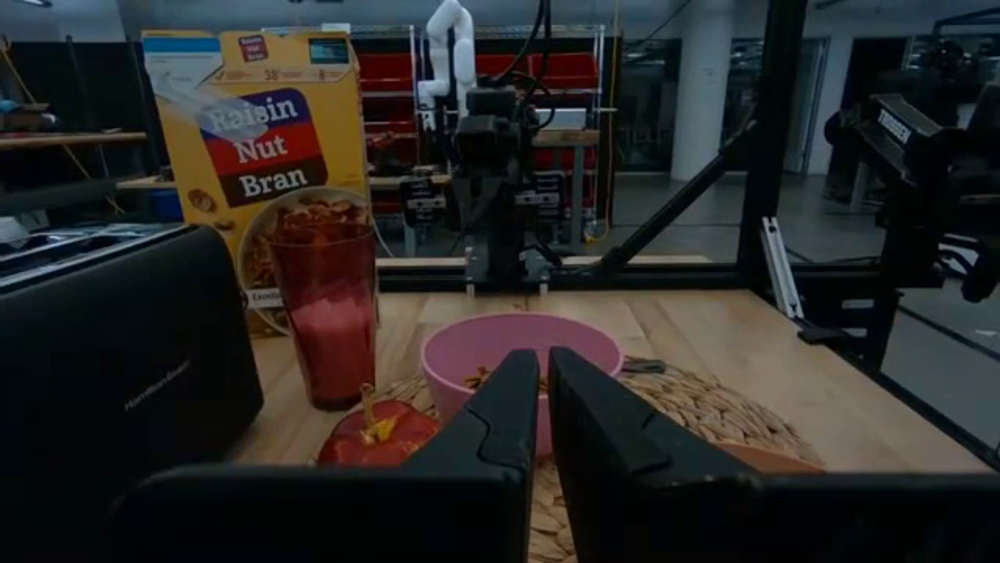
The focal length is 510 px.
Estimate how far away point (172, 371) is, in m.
0.325
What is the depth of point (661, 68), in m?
5.502
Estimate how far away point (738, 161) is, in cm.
70.0
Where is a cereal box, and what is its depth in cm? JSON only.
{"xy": [258, 102], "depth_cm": 51.6}
